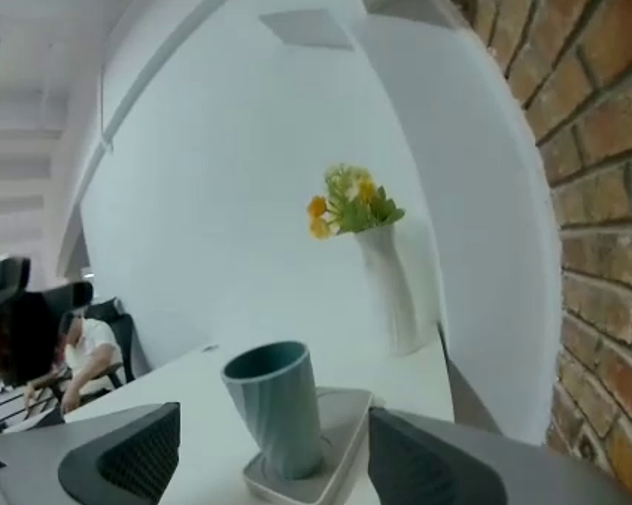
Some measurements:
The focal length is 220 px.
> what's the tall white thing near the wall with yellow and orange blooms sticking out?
It's a white vase holding flowers.
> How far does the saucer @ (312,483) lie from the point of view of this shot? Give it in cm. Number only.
14.1
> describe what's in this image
A wide-angle gripper view of a white table with a blue-green cup on a light gray tray and a white vase of yellow and orange flowers, with a brick wall on the right and a person seated in the background on the left.
